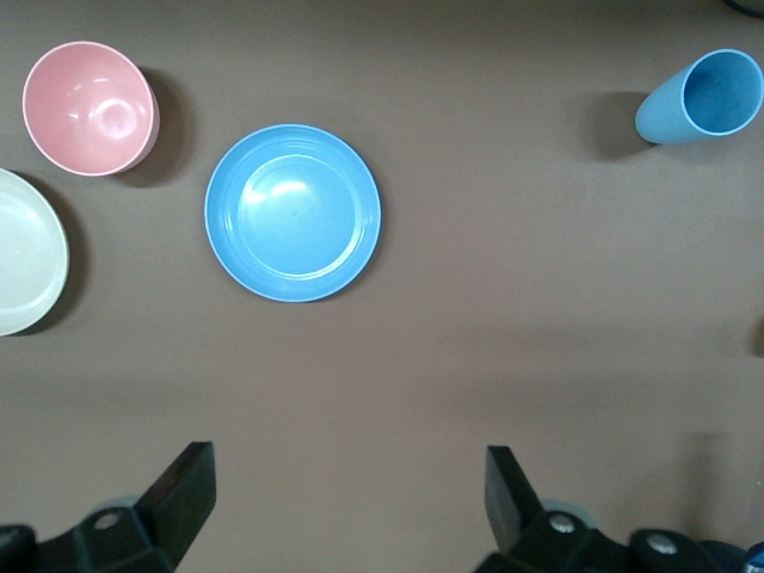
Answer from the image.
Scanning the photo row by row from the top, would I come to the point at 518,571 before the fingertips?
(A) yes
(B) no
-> (B)
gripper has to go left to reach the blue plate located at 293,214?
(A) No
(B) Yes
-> (B)
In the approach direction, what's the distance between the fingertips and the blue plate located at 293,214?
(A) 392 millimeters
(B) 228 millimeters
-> (A)
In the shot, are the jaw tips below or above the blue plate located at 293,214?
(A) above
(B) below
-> (B)
